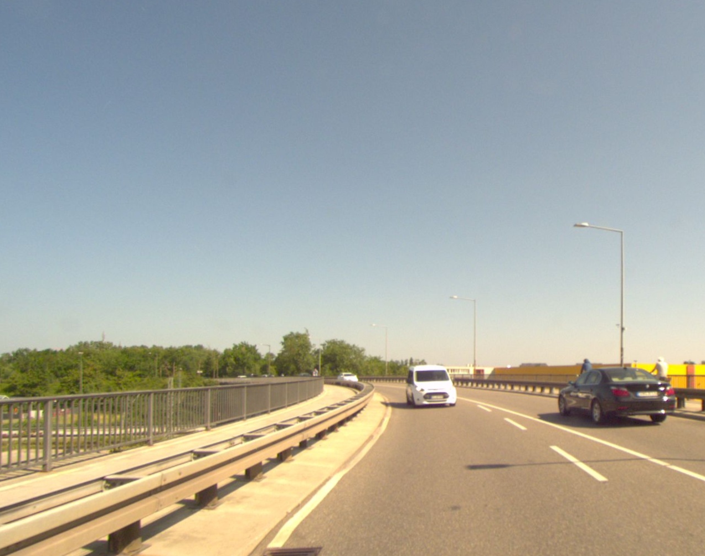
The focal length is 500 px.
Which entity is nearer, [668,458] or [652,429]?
[668,458]

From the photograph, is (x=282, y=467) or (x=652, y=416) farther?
(x=652, y=416)

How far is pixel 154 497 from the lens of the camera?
13.4ft

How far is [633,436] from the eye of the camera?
9.87 meters

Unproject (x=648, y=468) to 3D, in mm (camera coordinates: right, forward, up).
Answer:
(4582, 6725, -2878)

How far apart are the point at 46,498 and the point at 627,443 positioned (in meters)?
9.43

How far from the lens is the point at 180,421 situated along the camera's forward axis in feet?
35.4

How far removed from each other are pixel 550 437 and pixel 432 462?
3754 mm

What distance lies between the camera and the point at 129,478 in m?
7.66

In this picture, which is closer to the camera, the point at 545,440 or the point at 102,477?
the point at 102,477

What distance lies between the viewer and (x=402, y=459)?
363 inches

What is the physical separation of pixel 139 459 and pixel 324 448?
3147 millimetres

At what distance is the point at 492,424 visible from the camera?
13997mm

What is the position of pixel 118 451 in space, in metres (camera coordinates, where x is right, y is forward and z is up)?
(-3.65, 8.84, -2.82)

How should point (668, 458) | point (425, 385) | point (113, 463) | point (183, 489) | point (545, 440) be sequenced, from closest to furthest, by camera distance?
point (183, 489) → point (668, 458) → point (113, 463) → point (545, 440) → point (425, 385)

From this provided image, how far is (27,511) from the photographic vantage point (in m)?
6.03

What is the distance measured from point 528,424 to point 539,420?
969 millimetres

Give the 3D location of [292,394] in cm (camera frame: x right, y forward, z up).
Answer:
(-214, 1991, -443)

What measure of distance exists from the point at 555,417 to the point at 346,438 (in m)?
7.29

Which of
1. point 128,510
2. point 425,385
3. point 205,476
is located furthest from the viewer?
point 425,385

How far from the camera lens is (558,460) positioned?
788cm

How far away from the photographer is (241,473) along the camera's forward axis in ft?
18.8

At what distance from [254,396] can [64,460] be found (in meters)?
7.24
